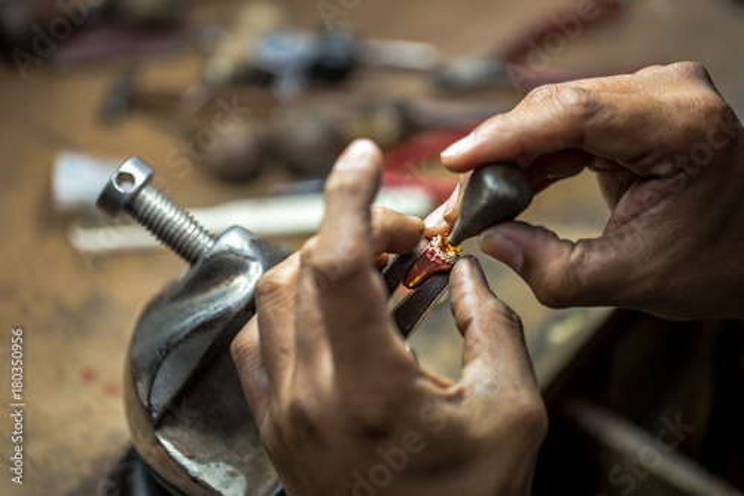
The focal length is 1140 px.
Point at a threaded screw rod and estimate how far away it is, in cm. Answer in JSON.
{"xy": [154, 210], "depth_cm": 38.6}
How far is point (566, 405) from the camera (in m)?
0.459
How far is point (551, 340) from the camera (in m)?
0.452
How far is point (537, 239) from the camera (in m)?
0.360
